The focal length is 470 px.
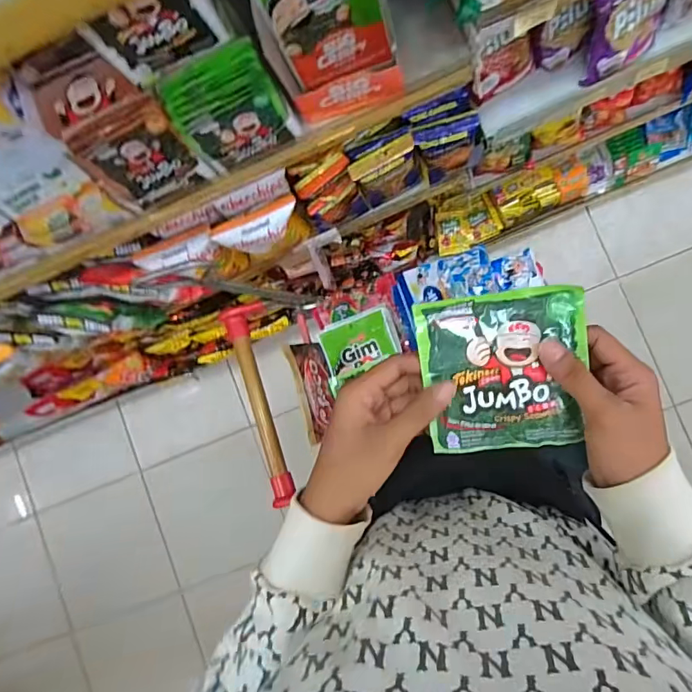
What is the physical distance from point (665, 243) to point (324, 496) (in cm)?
149.1

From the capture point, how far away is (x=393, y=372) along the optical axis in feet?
1.144

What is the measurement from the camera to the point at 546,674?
230 millimetres

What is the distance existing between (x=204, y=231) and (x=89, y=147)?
0.746 feet

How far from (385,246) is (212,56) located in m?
0.693

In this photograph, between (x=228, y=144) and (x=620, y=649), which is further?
(x=228, y=144)

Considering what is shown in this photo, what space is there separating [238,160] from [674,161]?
1155 mm

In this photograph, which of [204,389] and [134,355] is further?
[204,389]

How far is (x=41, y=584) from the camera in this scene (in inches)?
70.88

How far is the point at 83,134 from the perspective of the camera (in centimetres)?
60.2

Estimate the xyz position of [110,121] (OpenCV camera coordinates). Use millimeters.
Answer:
(-268, -261, 593)

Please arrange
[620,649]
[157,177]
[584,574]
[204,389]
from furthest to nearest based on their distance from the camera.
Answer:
[204,389]
[157,177]
[584,574]
[620,649]

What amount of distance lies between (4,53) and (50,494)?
1.678 metres

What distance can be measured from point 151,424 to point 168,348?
42.1cm

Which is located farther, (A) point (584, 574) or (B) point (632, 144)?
(B) point (632, 144)

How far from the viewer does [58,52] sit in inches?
23.43

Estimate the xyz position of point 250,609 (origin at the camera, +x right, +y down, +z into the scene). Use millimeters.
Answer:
(-65, 190, 339)

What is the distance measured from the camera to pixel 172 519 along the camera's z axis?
1633 millimetres

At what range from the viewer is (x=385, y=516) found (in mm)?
434

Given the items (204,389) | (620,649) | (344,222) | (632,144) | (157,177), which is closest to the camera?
(620,649)

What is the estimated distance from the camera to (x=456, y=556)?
1.126 feet

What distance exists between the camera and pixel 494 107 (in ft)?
2.485

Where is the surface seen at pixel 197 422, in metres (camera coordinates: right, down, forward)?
(-0.479, 0.261, 1.619)
